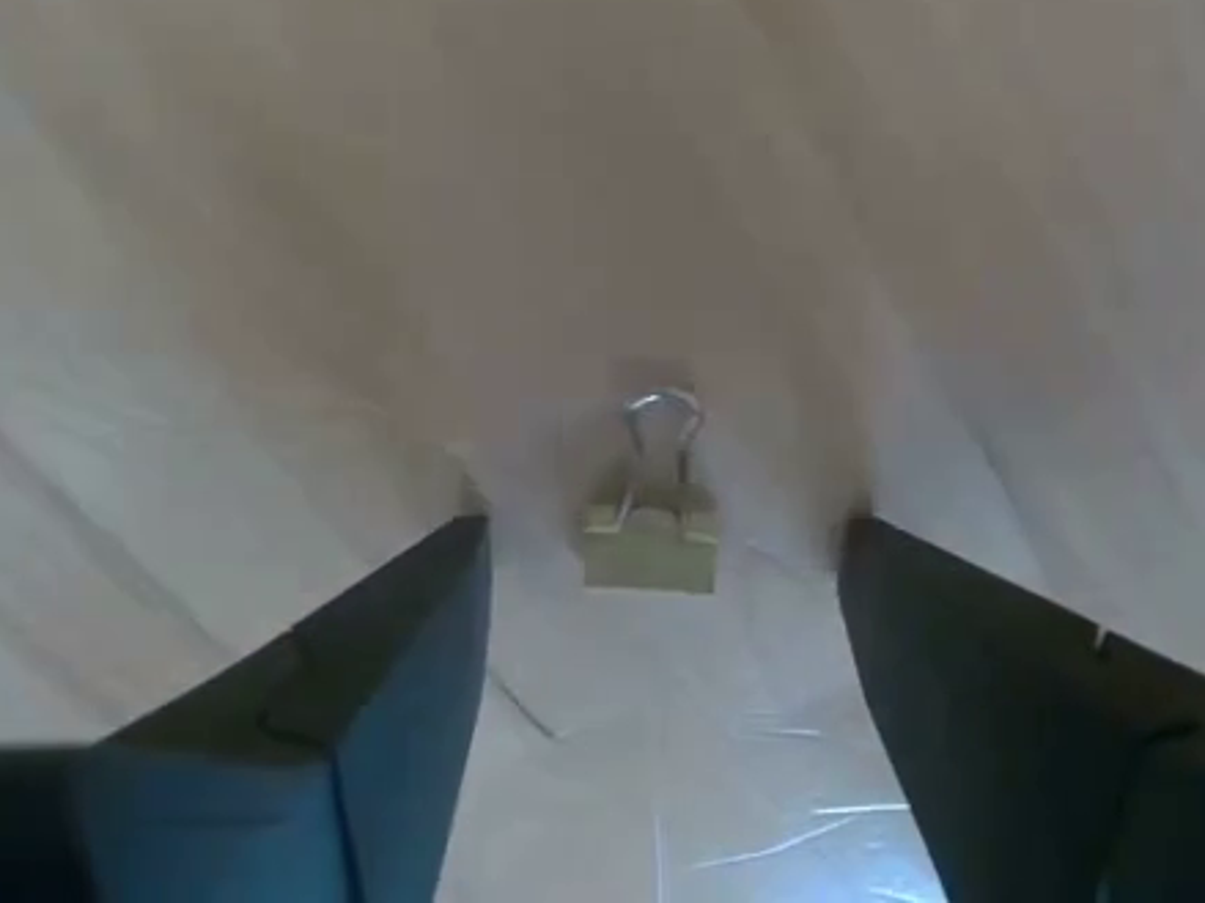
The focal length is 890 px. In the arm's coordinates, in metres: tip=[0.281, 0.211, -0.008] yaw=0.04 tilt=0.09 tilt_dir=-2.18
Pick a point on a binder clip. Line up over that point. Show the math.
Binder clip: at (649, 539)
Going straight down, the gripper lands at: (691, 556)
Error right in the image ≈ -0.005 m
Error up in the image ≈ 0.004 m
Image right, in the arm's axes = (cos(yaw), sin(yaw)) = (cos(0.04), sin(0.04)) = (0.999, 0.040)
Image up, in the arm's axes = (-sin(yaw), cos(yaw)) = (-0.040, 0.999)
Move = error right * image right + error up * image up = -0.005 * (0.999, 0.040) + 0.004 * (-0.040, 0.999) = (-0.005, 0.004) m
New position = tip + move = (0.281, 0.211) + (-0.005, 0.004) = (0.276, 0.215) m
Distance to move = sqrt((-0.005)^2 + 0.004^2) = 0.006 m
Lined up already (within 0.02 m)? 0.006 < 0.02, so yes
